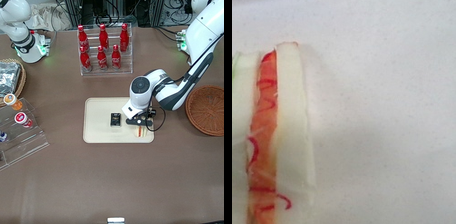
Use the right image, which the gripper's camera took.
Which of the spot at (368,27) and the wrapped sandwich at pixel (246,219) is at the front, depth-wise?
Pretty sure it's the wrapped sandwich at pixel (246,219).

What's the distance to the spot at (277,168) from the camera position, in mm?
Depth: 134 mm.

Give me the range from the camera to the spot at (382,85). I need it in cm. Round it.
Estimated at 19 cm.

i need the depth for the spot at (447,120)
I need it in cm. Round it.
Estimated at 19 cm.

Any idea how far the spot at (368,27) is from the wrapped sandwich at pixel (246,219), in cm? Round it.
Around 11 cm, point to point.

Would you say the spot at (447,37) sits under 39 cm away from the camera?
Yes.

